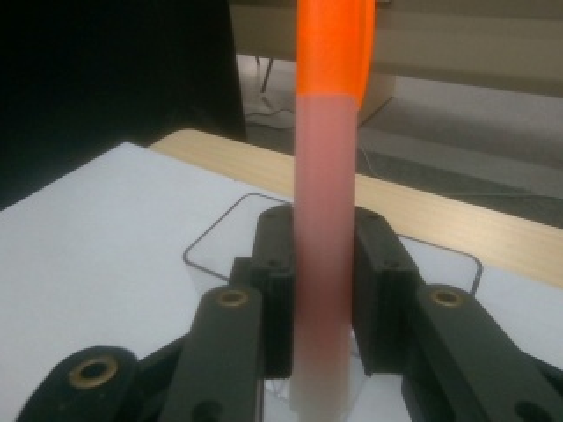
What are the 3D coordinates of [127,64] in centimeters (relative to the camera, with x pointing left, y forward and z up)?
(46.5, 115.4, 44.5)

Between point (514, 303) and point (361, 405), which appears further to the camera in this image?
point (514, 303)

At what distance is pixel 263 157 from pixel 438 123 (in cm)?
163.9

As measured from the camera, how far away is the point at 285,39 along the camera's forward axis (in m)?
1.647

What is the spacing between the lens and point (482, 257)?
12.96 inches

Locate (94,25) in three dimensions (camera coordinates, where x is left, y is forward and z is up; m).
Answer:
(0.507, 1.031, 0.503)

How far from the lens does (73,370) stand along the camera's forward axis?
0.057 meters

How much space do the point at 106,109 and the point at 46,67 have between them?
7.88 inches

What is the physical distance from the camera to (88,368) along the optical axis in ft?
0.190

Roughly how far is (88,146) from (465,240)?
41.77 inches

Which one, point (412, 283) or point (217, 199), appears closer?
point (412, 283)

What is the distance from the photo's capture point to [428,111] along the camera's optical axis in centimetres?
199.0

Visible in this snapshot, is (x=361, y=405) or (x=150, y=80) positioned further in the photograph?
(x=150, y=80)

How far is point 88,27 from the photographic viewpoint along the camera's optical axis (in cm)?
101.8

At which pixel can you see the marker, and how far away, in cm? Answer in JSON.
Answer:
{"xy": [326, 203], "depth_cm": 8.5}

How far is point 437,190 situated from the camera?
1.467 meters

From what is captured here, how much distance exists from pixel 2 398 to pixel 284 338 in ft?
0.872

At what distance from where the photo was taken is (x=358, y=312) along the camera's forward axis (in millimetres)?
86
